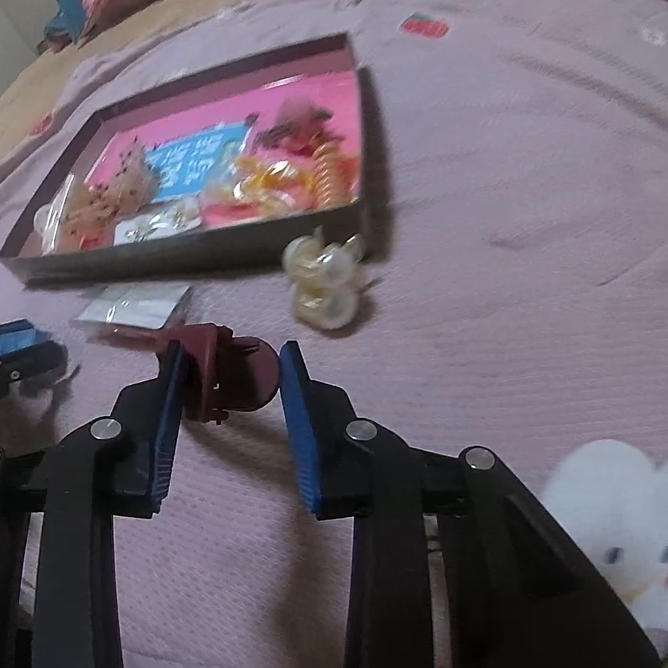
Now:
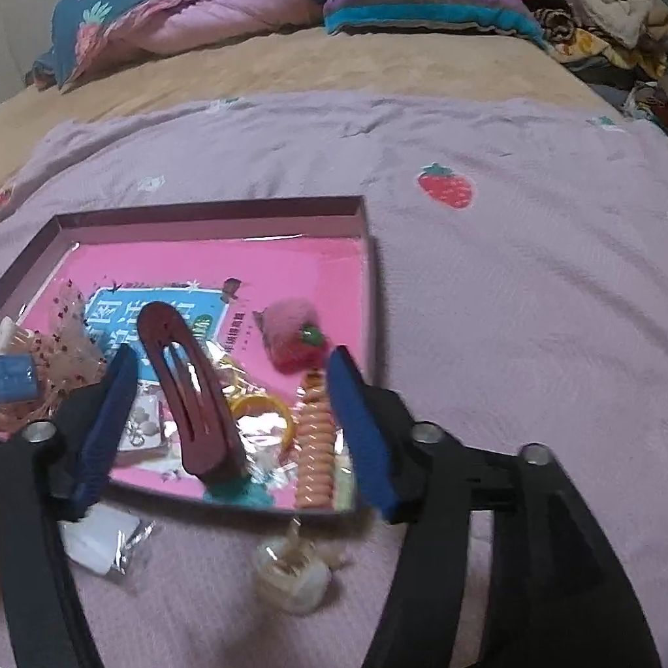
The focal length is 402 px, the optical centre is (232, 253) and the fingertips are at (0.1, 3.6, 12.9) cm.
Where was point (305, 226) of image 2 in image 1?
[305, 67]
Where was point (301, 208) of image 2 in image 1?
[299, 52]
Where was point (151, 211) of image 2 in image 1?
[177, 84]
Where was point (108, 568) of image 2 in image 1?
[164, 322]
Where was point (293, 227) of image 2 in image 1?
[295, 70]
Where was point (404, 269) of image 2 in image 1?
[391, 79]
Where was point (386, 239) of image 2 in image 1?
[375, 64]
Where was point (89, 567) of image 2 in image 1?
[147, 328]
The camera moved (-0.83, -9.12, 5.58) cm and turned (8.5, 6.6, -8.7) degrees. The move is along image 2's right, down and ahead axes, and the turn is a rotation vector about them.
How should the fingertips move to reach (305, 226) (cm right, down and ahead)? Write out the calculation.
In image 1: (305, 67)
Lens distortion: too large to triangulate
Depth by eye ≈ 31.7 cm
Right of the camera ≈ 5.9 cm
Down from the camera ≈ -2.2 cm
From the fingertips = (right, down, depth) − fingertips = (5.9, -2.2, 31.7) − (0.1, 3.6, 12.9) = (5.8, -5.8, 18.8) cm
Between the fingers? no
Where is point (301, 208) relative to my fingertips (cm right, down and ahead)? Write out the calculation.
In image 1: (299, 52)
Lens distortion: too large to triangulate
Depth by eye ≈ 31.2 cm
Right of the camera = (x − centre x) × depth / focal length = (301 − 232) × 31.2 / 402 = 5.4 cm
Down from the camera = (y − centre y) × depth / focal length = (208 − 253) × 31.2 / 402 = -3.5 cm
From the fingertips = (right, down, depth) − fingertips = (5.4, -3.5, 31.2) − (0.1, 3.6, 12.9) = (5.3, -7.1, 18.3) cm
Between the fingers? no
